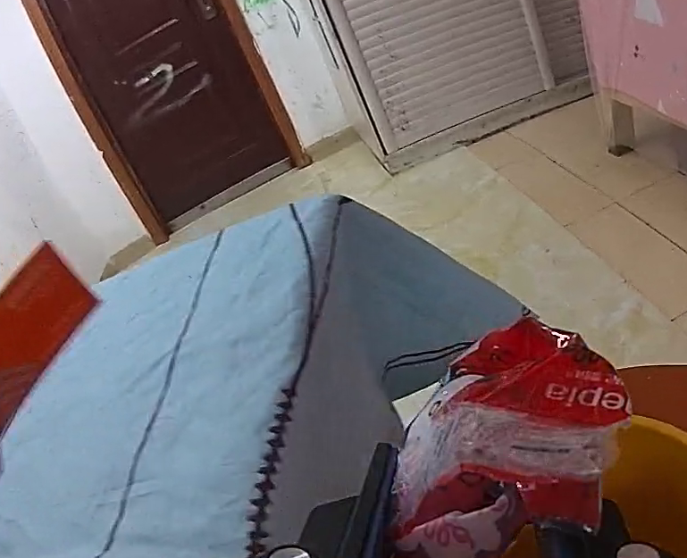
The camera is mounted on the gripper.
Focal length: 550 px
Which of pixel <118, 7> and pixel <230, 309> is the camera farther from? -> Pixel <118, 7>.
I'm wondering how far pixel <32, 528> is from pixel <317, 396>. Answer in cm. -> 16.6 cm.
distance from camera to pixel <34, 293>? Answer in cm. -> 12.7 cm.
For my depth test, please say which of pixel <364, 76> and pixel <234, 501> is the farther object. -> Pixel <364, 76>.
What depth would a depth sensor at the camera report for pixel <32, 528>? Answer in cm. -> 22.4 cm.
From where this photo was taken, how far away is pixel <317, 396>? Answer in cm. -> 23.9 cm.
